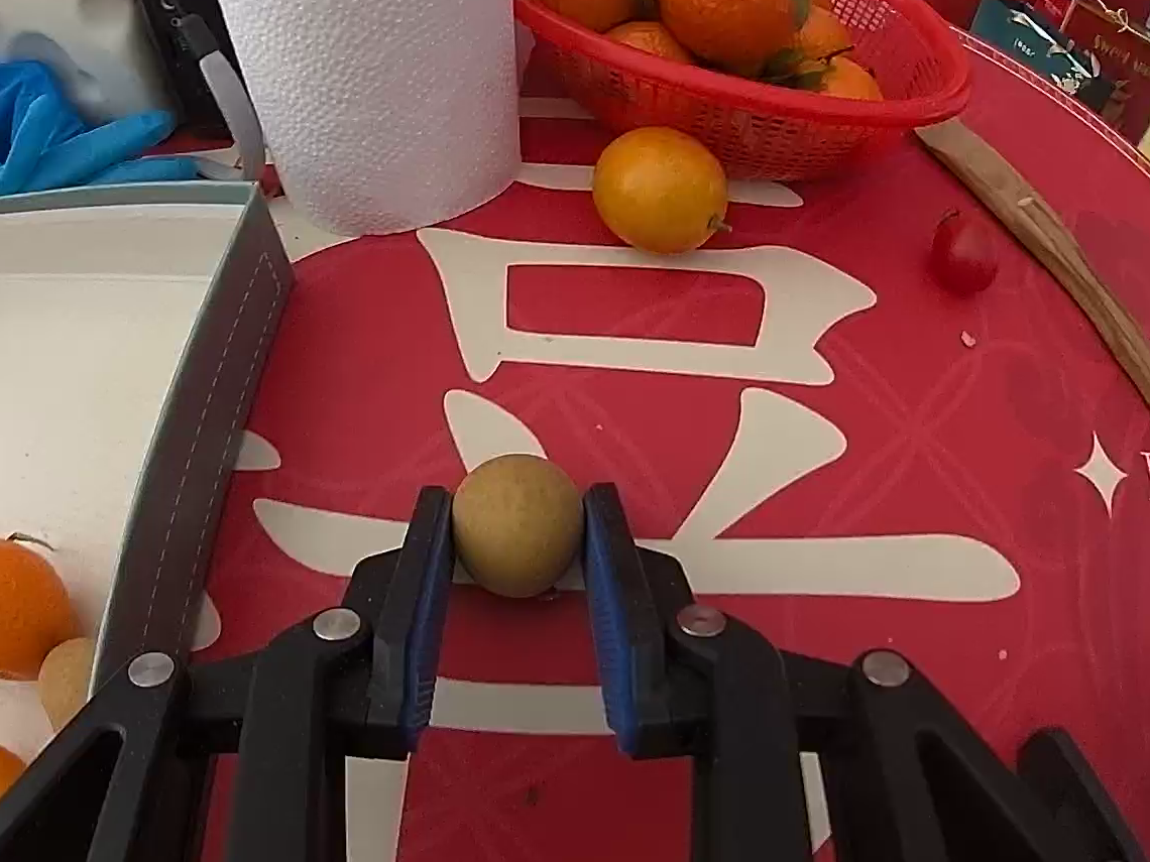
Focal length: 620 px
To find the cherry tomato located at (964, 253) in the image after spotting the small round brownish-green fruit located at (518, 537), should I look right or left?
=> right
If you flipped this picture across its vertical axis, on which side of the paper towel roll would the cherry tomato located at (964, 253) be: left or right?
=> left
If only the right half of the picture were kept, would the part of the grey box located at (26, 369) be cropped out?
=> yes
